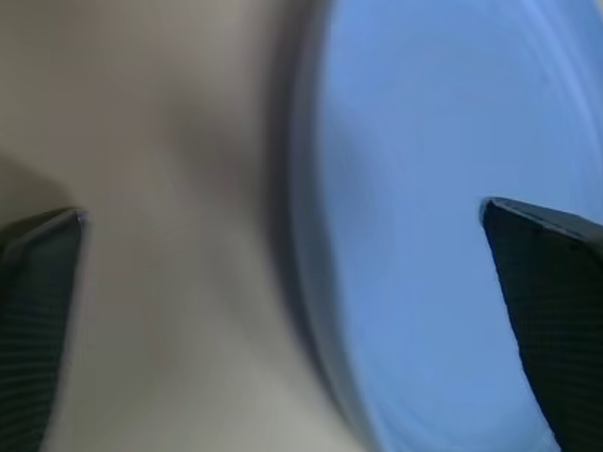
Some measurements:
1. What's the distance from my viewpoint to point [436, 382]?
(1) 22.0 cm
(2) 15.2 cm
(2)
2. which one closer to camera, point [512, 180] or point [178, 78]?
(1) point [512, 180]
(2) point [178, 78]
(2)
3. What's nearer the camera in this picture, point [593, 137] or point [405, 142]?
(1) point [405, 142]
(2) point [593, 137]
(1)
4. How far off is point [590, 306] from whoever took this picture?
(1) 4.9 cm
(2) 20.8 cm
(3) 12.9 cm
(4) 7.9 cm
(4)
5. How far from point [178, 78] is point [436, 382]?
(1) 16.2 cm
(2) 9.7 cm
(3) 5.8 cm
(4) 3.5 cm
(2)
